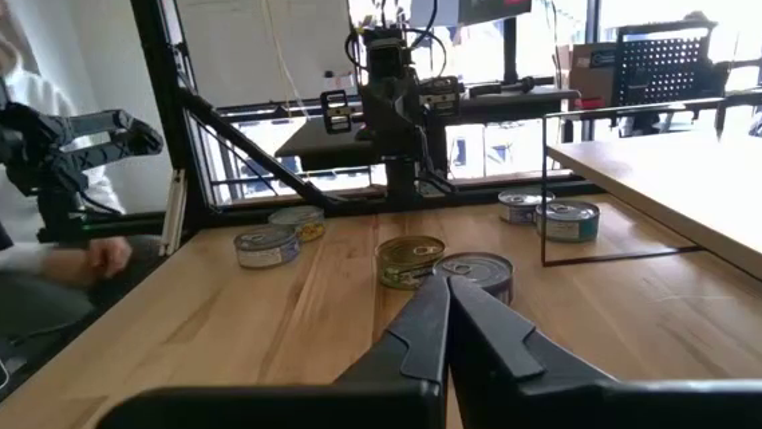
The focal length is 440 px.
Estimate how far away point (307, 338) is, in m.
0.423
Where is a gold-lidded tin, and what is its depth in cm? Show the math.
Pixel: (409, 254)
Edge pixels: (376, 262), (435, 262)
Size in the image = 435 − 376 = 59 px
Physical size ≈ 6.9 cm
Distance from the camera = focal length × physical size ÷ size in the image = 440 × 6.9 ÷ 59 = 51.5 cm
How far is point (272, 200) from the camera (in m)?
0.785
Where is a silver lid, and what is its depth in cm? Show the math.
Pixel: (569, 211)
Edge pixels: (545, 210), (599, 210)
Size in the image = 599 − 545 = 54 px
Physical size ≈ 7.1 cm
Distance from the camera = focal length × physical size ÷ size in the image = 440 × 7.1 ÷ 54 = 57.9 cm
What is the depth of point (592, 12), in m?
2.867
